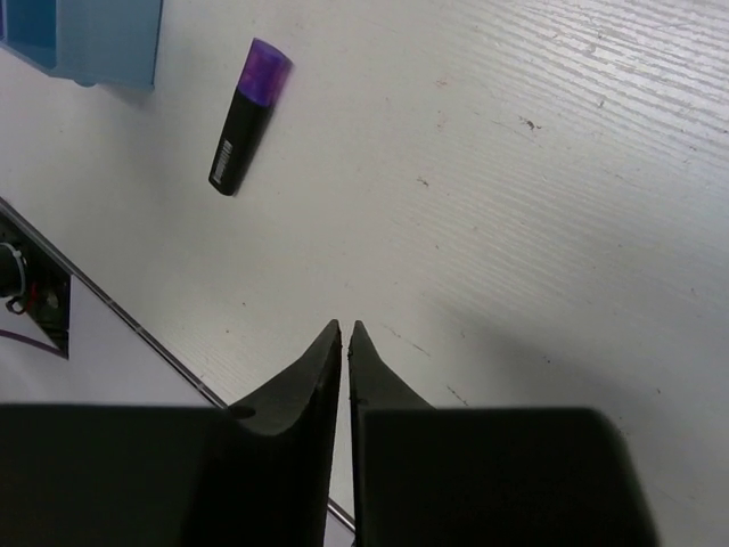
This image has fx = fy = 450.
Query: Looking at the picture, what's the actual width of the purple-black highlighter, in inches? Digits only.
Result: 1.0
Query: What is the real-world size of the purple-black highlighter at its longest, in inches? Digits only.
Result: 4.1
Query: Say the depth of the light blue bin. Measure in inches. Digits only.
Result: 11.9
